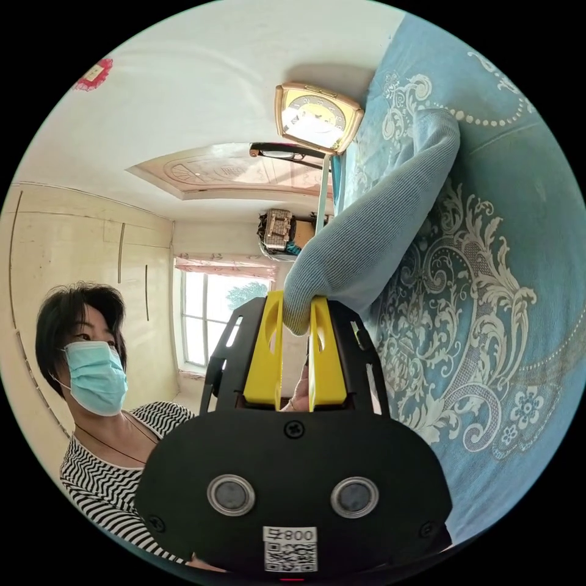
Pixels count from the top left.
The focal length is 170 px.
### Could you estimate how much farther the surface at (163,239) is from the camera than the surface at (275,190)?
roughly 0.93 m

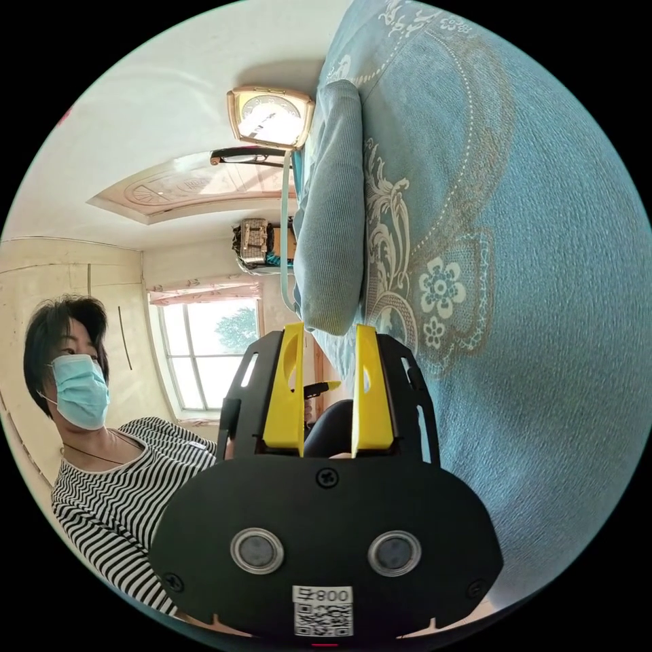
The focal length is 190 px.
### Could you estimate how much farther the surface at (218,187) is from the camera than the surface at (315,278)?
roughly 1.02 m

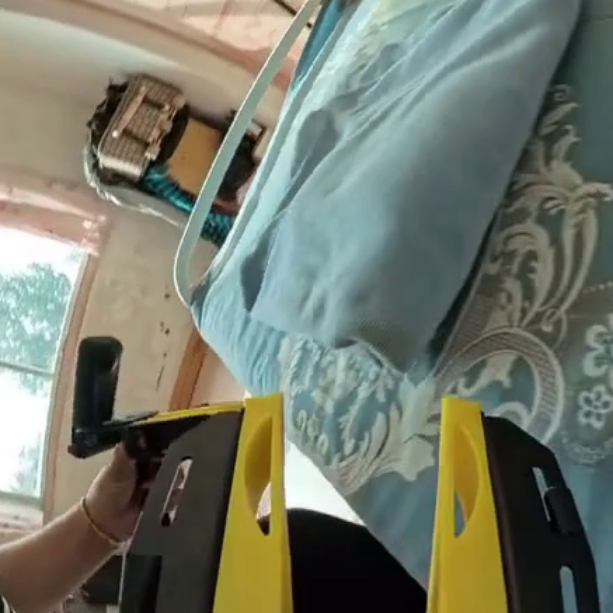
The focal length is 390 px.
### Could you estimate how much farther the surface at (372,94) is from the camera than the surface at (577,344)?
roughly 0.26 m

